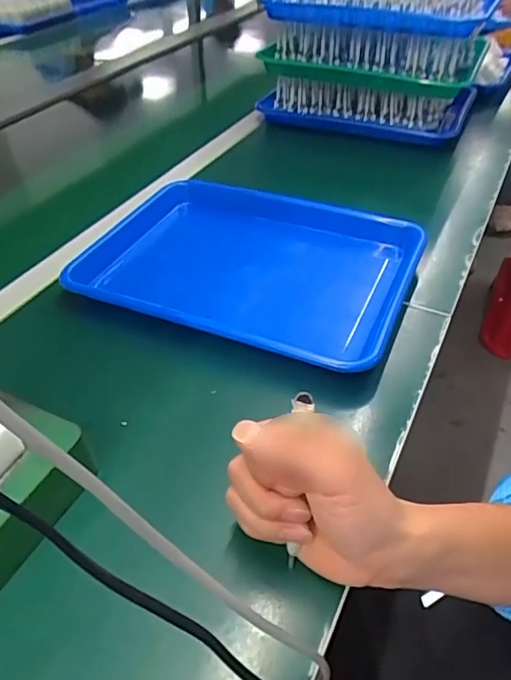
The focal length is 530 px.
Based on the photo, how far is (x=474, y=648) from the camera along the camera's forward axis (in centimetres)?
41.3

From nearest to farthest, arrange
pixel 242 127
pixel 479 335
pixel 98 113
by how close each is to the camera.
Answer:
pixel 242 127
pixel 479 335
pixel 98 113

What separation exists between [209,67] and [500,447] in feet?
6.758

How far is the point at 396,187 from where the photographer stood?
97.9 cm

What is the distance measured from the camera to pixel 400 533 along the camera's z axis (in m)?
0.293

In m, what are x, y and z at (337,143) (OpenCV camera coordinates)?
(0.139, -0.333, 0.892)

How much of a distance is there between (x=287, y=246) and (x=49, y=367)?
1.007 ft

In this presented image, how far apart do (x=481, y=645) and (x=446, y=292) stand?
1.709 ft

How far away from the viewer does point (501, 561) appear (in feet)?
1.066

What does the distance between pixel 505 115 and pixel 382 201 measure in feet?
0.871

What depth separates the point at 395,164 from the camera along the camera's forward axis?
0.933m

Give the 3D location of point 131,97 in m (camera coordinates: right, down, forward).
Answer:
(-0.553, -1.077, 2.342)

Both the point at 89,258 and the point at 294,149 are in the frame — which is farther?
the point at 294,149

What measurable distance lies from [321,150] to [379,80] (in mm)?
153

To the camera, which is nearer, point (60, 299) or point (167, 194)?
point (60, 299)

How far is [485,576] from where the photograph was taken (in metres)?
0.326

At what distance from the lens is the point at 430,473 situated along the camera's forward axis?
50.99 inches

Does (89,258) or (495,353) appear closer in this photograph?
(89,258)

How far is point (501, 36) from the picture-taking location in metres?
1.126

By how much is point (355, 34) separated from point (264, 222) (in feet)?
1.236

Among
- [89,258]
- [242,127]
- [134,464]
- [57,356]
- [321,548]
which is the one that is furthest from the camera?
[242,127]

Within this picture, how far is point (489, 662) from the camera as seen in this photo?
40.7 cm

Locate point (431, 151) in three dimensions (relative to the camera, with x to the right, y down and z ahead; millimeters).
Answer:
(293, -313, 877)
